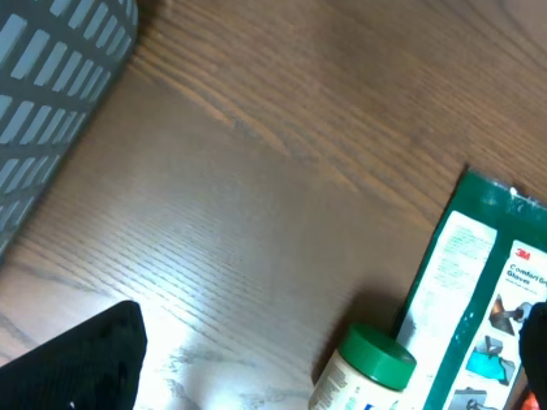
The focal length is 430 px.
Relative to where the jaws point in the wrist view, the grey slotted basket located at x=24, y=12 is 56 mm up.
Measured along the approach axis, the fingertips are short of the grey slotted basket by 129 mm.
For alignment with the grey slotted basket, the direction of travel is left.
